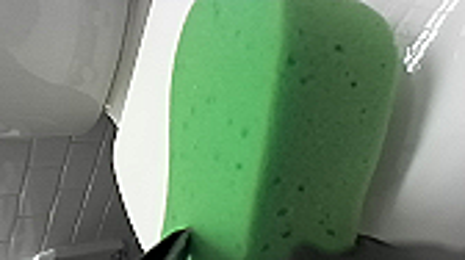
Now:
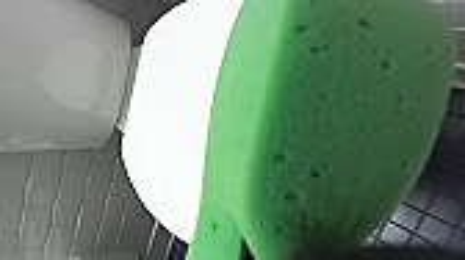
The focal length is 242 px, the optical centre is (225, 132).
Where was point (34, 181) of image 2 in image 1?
out of view
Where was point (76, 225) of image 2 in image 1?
[50, 214]
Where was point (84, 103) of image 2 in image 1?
[57, 79]
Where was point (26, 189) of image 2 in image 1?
out of view
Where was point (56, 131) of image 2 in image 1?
[15, 116]
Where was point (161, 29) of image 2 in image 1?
out of view
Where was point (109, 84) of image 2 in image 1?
[96, 52]
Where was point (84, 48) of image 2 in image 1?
out of view
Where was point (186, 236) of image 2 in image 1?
out of view
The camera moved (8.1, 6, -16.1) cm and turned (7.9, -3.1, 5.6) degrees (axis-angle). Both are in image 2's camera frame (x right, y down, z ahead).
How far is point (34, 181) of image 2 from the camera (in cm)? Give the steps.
Match in image 1: out of view, so can't triangulate
Estimated depth ≈ 70.9 cm
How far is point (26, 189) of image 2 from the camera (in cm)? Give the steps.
Match in image 1: out of view, so can't triangulate
Estimated depth ≈ 70.3 cm
